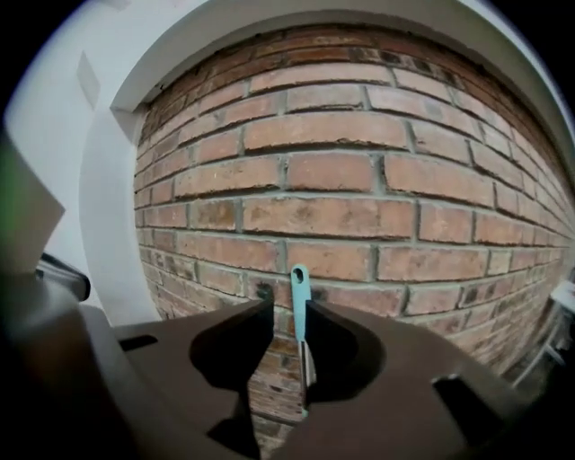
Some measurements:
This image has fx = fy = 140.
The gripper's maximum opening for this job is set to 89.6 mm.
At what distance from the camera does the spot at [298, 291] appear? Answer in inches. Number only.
6.7

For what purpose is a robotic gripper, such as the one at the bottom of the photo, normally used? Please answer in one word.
Grasping

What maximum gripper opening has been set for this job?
The maximum gripper opening is set to 89.6 mm.

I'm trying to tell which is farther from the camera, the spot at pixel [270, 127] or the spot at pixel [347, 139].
spot at pixel [270, 127]

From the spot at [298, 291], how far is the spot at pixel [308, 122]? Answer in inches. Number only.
9.0

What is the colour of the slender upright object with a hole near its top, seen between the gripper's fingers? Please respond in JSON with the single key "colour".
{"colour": "light blue"}

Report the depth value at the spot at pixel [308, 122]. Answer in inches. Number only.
6.0

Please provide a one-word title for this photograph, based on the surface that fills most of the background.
Brickwork

